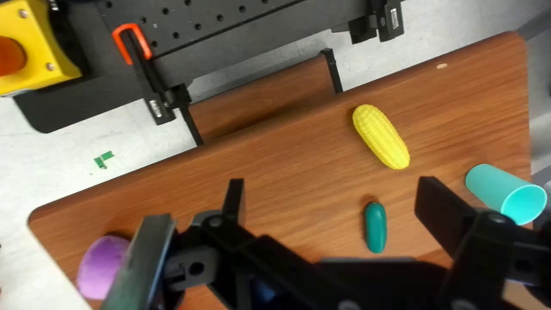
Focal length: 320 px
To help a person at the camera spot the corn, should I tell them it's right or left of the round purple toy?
Right.
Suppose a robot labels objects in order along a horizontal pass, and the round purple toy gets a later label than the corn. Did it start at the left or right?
Right.
